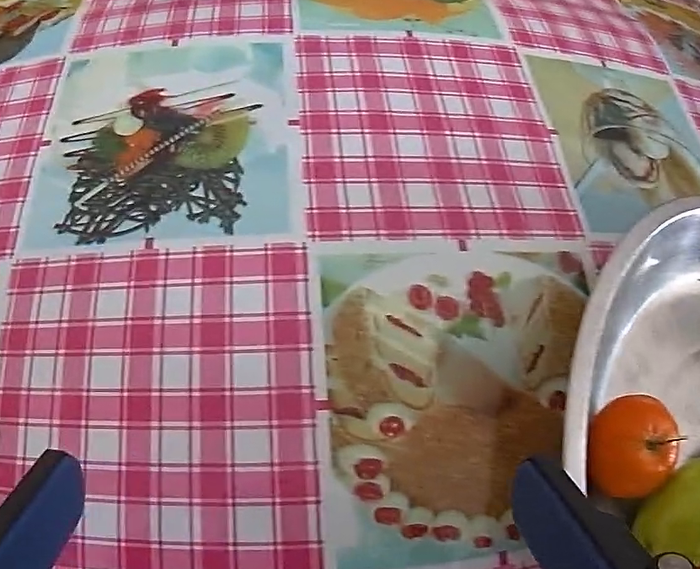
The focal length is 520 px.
Checking the spot at pixel [153, 169] against the spot at pixel [46, 323], the one with less depth is the spot at pixel [46, 323].
The vector from the spot at pixel [153, 169] to the spot at pixel [104, 459] has a length of 12.1 cm.
Of the spot at pixel [106, 562] and the spot at pixel [428, 233], the shallower in depth is the spot at pixel [106, 562].
